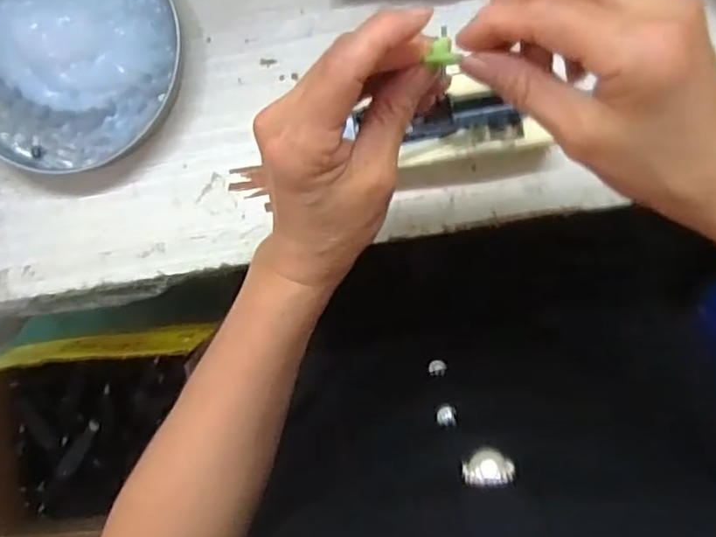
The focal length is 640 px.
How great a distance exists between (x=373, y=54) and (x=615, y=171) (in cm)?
9.7

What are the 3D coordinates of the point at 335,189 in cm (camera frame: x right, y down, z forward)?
(-0.9, -3.2, 25.1)

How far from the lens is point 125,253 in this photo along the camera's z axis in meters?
0.384

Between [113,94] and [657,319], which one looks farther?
[657,319]

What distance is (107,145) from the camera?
382 millimetres

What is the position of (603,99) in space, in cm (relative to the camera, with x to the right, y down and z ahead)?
(8.4, -5.9, 22.2)

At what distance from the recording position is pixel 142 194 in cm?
38.5

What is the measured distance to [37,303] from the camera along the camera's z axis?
0.402 meters

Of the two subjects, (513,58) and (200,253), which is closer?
(513,58)

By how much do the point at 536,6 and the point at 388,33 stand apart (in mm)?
51

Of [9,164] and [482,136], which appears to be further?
[9,164]

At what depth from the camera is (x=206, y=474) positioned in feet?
1.009

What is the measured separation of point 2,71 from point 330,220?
258mm

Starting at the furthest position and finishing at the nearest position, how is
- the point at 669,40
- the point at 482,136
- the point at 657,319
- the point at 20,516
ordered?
the point at 20,516, the point at 657,319, the point at 482,136, the point at 669,40

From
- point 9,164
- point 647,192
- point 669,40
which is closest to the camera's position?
point 669,40

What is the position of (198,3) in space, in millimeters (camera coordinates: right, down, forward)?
(-99, -164, 381)

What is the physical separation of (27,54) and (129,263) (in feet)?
0.452

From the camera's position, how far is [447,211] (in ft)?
1.220

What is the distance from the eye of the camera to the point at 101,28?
14.09 inches

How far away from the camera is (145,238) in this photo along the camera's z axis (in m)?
0.383

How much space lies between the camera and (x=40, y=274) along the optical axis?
39.1 cm

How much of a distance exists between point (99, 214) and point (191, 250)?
2.48 inches

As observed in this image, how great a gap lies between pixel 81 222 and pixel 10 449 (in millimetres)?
583
